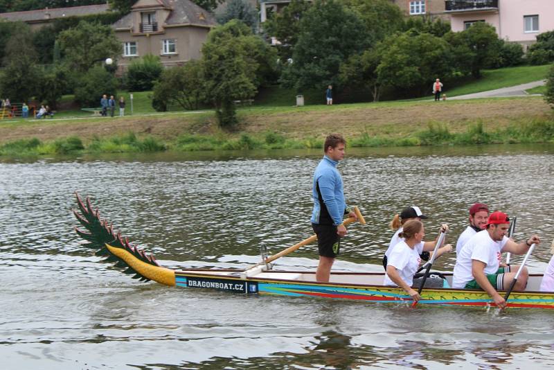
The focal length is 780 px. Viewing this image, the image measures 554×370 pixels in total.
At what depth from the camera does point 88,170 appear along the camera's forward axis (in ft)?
116

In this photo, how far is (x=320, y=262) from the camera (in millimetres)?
11836

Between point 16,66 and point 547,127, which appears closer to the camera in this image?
point 547,127

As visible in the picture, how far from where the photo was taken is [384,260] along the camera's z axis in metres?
11.4

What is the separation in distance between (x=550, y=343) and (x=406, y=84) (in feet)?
147

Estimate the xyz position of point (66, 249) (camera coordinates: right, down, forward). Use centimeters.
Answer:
(-450, 138, 1667)

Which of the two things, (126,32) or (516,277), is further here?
(126,32)

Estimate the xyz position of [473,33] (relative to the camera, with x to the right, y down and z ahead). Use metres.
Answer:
(14.04, -10.82, 55.91)

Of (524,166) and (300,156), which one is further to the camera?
(300,156)

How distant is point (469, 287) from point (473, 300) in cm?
22

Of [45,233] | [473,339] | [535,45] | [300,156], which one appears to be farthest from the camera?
[535,45]

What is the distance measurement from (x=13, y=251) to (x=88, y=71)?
51.8 m

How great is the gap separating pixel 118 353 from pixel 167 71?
164ft

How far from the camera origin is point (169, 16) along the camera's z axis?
255ft

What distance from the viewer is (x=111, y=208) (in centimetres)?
2262

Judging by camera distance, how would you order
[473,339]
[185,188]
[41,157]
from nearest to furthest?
1. [473,339]
2. [185,188]
3. [41,157]

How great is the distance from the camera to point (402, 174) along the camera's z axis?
93.2ft

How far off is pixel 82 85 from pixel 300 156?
32659 millimetres

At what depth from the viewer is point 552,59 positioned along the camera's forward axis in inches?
2191

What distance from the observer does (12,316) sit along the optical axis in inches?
461

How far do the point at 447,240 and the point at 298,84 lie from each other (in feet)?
138

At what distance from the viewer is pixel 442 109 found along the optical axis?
4325 cm

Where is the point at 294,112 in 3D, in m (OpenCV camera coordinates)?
(1.09, -4.45, 48.09)
